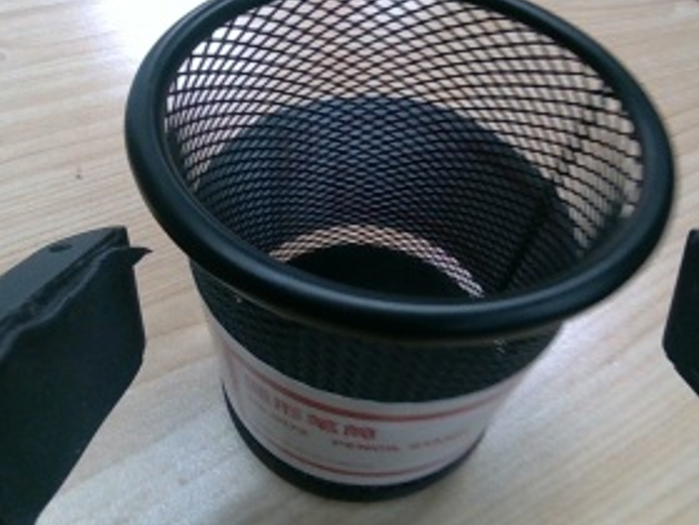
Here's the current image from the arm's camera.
point 607,421 z-depth: 16.3 cm.
distance from camera to point 435,138: 14.1 cm.
depth reading for point 48,231: 19.3 cm.
viewer distance to point 255,476: 14.8 cm.
distance between point 607,421 and point 48,231: 19.6 cm.
